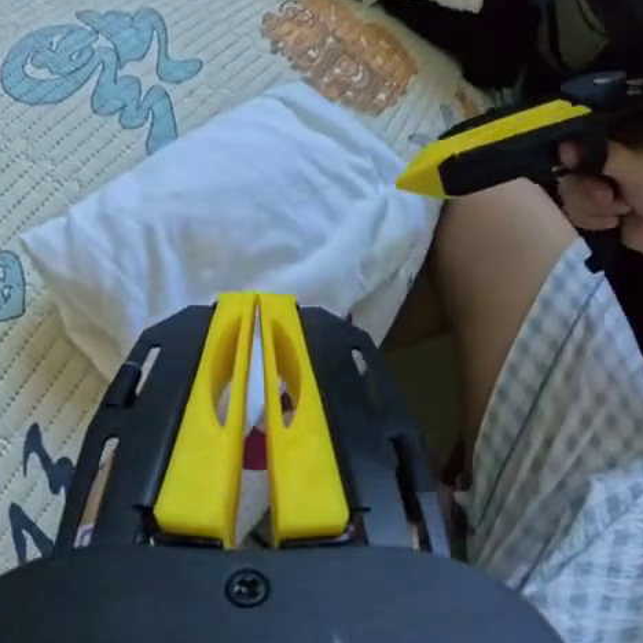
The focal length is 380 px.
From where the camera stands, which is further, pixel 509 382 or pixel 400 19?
pixel 400 19

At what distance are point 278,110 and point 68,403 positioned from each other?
0.25 m

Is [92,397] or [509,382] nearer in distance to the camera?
[92,397]

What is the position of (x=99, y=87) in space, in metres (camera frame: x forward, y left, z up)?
(0.225, 0.164, 0.177)

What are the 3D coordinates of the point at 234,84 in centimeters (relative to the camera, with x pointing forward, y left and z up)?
(27.8, 6.8, 19.8)

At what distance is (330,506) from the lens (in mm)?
67

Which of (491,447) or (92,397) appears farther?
(491,447)

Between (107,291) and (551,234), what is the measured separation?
0.34 m

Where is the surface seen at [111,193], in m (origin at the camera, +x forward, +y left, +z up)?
(0.183, 0.114, 0.070)

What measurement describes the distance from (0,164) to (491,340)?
15.75 inches

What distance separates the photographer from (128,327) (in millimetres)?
179

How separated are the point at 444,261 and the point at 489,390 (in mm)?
124

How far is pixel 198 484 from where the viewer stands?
0.221 feet

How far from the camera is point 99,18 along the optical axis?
0.754ft

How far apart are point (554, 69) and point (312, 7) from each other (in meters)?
0.55

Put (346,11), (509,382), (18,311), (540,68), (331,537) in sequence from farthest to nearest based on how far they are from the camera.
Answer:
(540,68), (346,11), (509,382), (18,311), (331,537)

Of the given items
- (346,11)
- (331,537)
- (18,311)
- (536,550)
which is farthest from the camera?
(346,11)

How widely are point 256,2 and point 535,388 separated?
44.9 cm

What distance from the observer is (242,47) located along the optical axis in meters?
0.29

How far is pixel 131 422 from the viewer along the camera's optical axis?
74 mm

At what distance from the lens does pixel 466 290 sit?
0.34 m

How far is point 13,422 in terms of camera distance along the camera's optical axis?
0.17m

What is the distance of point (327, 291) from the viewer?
244 mm
